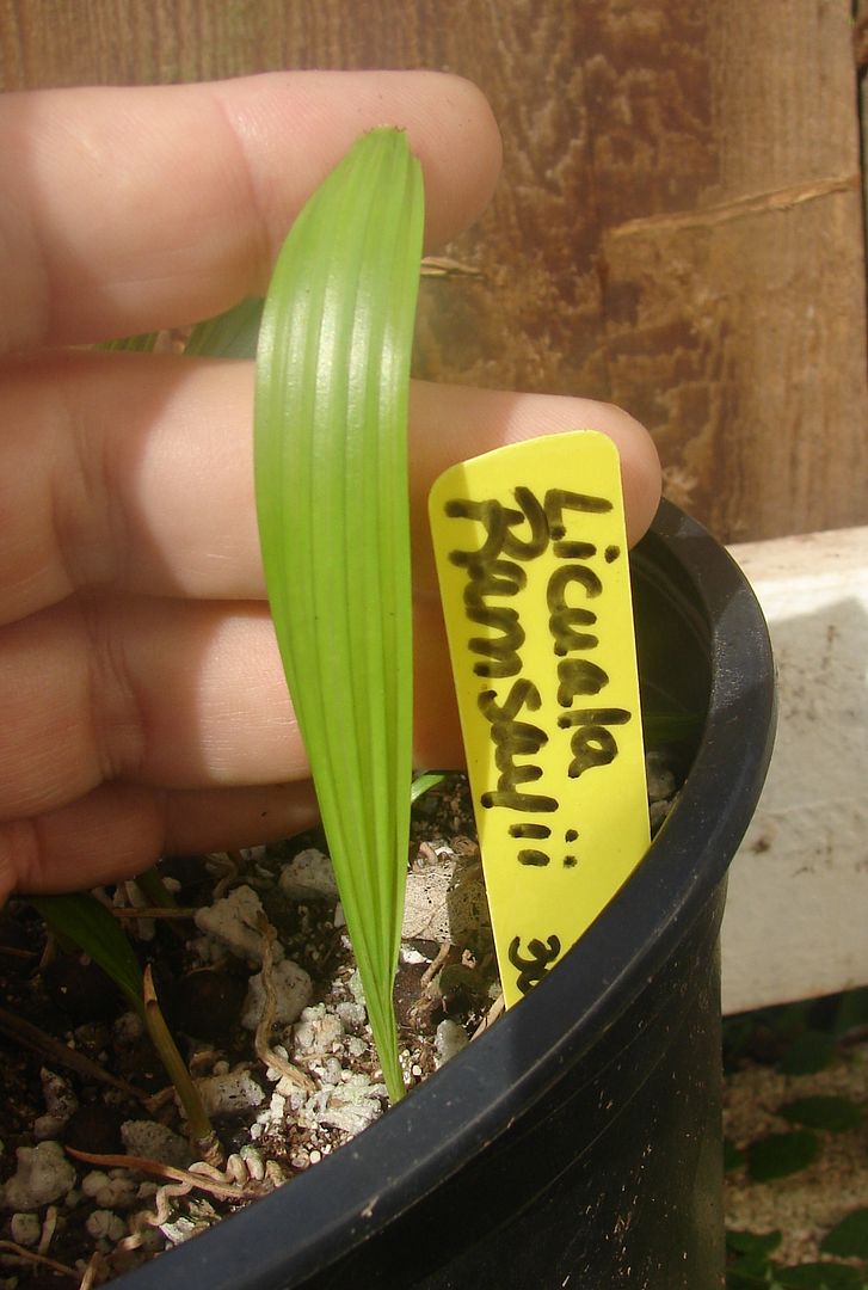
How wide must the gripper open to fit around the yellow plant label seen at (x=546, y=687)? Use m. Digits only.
0.014

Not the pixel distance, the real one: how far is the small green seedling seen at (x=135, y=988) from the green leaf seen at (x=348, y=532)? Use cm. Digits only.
5.3

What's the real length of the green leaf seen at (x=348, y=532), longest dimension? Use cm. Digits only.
7.0

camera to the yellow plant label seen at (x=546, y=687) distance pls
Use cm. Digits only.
14.9

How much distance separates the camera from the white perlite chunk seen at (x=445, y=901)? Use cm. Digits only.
17.6

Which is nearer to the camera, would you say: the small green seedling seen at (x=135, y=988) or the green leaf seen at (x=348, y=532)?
green leaf

